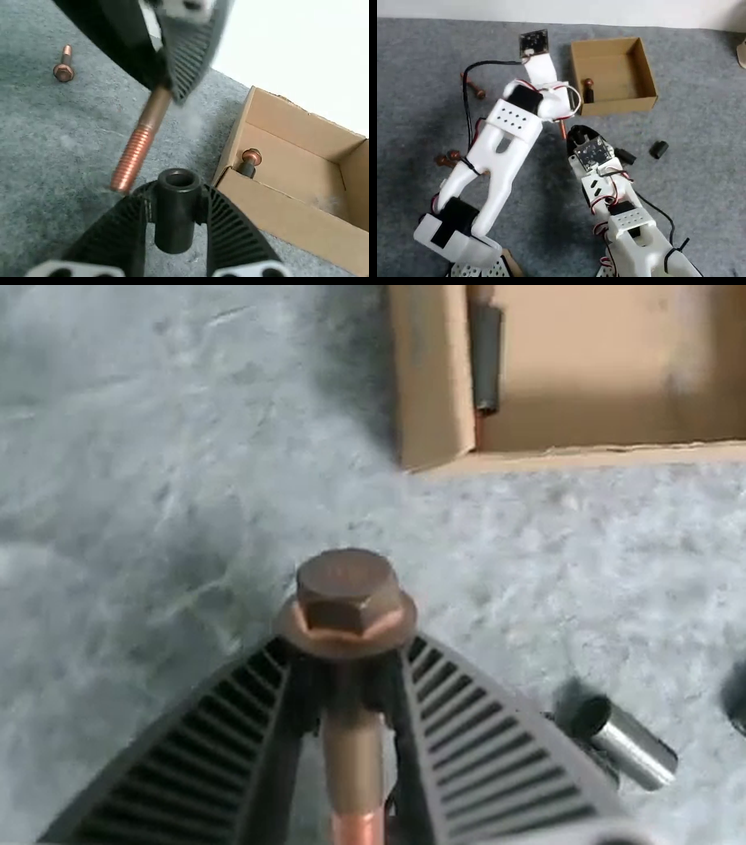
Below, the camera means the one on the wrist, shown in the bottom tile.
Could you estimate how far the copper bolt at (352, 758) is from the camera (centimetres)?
12.5 centimetres.
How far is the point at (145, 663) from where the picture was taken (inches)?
8.8 inches.
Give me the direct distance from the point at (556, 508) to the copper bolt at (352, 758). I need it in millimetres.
162 millimetres.
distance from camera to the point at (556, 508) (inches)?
10.3 inches.
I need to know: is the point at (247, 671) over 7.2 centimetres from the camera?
Yes.
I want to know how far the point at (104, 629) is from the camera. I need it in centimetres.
21.9 centimetres.
